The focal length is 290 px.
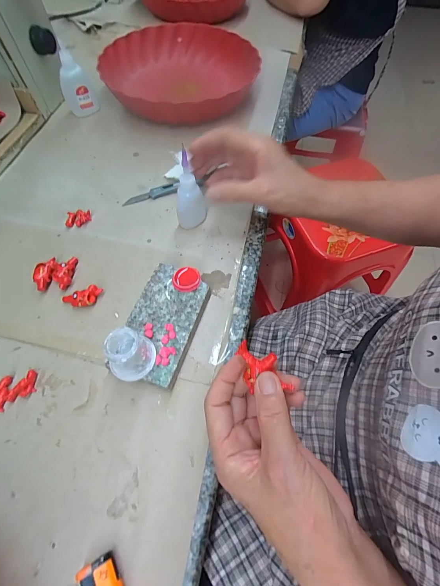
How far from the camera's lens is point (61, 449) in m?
0.24

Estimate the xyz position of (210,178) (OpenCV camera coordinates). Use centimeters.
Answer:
(-1.1, -13.6, 33.9)

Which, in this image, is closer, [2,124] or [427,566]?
[427,566]

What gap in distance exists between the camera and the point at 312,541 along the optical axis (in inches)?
6.44

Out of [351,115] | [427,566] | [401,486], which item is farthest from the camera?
[351,115]

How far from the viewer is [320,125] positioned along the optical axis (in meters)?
0.87

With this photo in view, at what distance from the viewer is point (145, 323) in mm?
271

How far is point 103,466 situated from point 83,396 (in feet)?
0.19

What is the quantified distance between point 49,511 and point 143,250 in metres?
0.24

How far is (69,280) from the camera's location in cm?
30.5

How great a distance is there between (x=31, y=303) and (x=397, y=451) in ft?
1.09

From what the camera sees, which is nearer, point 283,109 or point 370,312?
point 370,312

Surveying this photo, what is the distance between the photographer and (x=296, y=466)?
17.4 cm

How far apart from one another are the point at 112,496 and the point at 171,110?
1.449 feet

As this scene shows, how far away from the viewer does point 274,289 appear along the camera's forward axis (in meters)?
1.14

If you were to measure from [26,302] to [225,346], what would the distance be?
20.5cm

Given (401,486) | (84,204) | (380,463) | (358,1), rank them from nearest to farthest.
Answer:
1. (401,486)
2. (380,463)
3. (84,204)
4. (358,1)

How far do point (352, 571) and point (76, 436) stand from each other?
21.0 cm

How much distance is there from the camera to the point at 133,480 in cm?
23.1

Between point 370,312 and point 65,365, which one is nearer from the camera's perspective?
point 65,365

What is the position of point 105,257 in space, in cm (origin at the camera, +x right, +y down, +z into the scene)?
(-12.7, -4.0, 32.5)

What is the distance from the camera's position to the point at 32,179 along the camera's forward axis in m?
0.38

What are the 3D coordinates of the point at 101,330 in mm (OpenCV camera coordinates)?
(-115, 36, 288)
